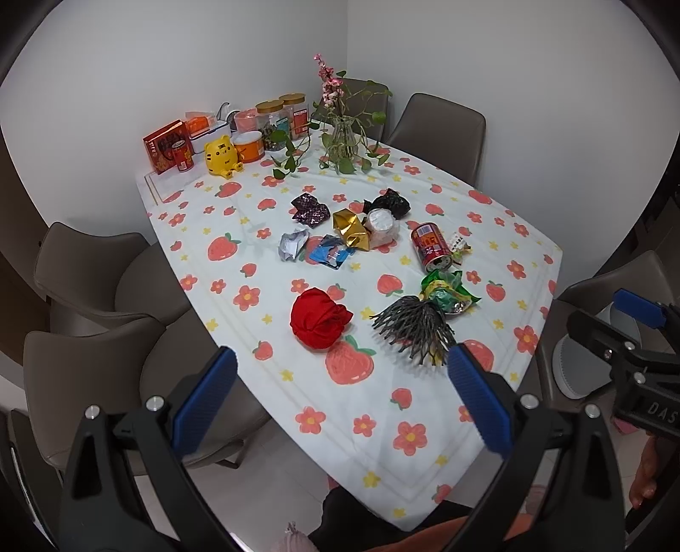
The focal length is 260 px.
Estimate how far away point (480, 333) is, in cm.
43.3
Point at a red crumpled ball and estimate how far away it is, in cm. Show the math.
Position in the image: (316, 317)
Endpoints: (293, 303), (340, 337)
Apparent size = √((340 - 293)² + (337 - 303)²) = 58 px
Actual size ≈ 8.8 cm
Distance from the camera = focal length × actual size / apparent size = 260 × 8.8 / 58 = 39.4 cm
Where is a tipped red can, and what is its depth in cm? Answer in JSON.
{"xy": [432, 247], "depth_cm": 47.6}
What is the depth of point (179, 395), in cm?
7.3
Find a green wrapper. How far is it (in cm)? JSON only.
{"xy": [450, 292], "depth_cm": 41.8}
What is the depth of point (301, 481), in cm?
87.1
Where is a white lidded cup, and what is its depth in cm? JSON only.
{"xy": [381, 226], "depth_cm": 50.0}
